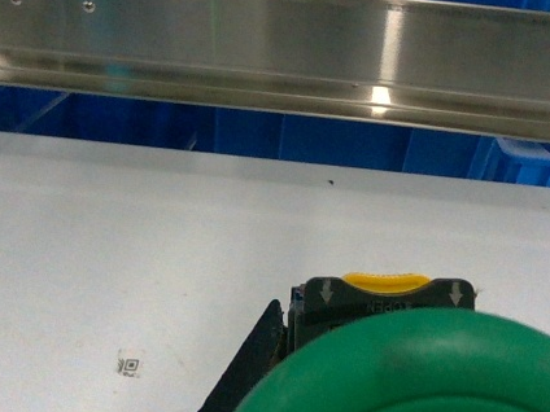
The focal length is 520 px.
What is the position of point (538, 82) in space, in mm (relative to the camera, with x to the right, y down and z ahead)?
(195, -92, 373)

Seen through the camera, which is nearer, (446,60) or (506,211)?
(446,60)

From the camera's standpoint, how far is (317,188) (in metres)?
0.475

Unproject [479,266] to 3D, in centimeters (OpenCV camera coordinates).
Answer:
(16.5, 4.9, 41.3)

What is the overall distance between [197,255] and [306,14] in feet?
0.649

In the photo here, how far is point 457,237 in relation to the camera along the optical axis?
434mm

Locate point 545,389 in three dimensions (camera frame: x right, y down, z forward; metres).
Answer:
(0.034, 0.023, 0.063)

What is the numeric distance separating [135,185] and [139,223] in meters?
0.049

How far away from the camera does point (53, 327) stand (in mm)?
371

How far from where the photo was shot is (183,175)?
0.486 metres

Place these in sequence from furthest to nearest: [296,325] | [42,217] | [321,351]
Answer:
[42,217] > [296,325] > [321,351]

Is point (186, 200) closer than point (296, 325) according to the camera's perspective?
No

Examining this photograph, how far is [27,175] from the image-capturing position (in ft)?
1.602

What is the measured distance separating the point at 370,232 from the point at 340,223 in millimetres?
26

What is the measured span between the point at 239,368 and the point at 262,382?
0.014 m

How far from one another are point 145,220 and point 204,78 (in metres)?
0.126

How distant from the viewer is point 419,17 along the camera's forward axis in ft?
1.160

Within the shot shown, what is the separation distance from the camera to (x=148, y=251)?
0.420 meters

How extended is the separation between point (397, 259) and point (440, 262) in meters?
0.035

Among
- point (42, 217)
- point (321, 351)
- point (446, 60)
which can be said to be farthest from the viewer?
point (42, 217)

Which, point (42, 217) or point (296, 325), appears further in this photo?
point (42, 217)

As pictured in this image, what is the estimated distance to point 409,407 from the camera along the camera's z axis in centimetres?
6.5

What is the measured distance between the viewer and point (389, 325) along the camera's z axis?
0.072m
